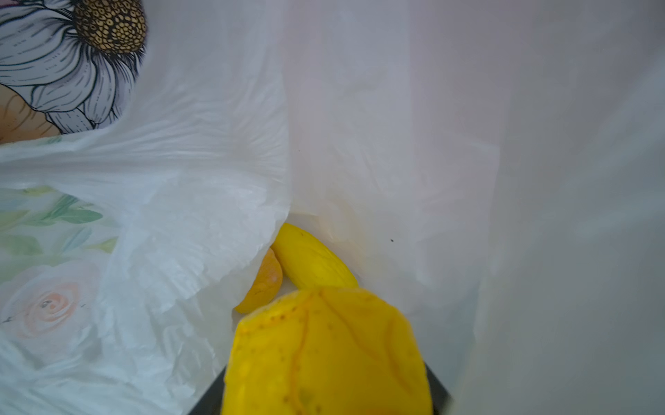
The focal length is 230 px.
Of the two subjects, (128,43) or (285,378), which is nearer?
(285,378)

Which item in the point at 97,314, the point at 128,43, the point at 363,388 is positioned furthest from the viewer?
the point at 128,43

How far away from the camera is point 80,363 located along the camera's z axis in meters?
0.204

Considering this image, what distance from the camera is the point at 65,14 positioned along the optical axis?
339mm

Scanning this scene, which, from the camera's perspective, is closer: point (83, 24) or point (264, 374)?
point (264, 374)

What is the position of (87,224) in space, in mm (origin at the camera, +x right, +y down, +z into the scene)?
(-291, 4, 284)

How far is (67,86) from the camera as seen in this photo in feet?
1.256

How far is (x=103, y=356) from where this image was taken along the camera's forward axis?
209 millimetres

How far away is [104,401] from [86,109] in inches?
18.18

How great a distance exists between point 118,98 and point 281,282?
485 mm

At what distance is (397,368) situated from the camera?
59 millimetres

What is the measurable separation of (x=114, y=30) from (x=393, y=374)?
58.0cm

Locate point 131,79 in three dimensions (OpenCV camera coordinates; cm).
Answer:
(-35.7, -24.1, 42.7)

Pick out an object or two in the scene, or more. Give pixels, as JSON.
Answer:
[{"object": "smooth yellow oblong fruit", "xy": [312, 262]}, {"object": "bumpy yellow fruit", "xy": [324, 341]}]

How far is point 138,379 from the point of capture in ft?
0.667

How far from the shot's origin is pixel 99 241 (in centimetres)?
27.3

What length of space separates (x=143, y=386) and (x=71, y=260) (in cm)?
16.4

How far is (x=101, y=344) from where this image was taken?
0.214 meters
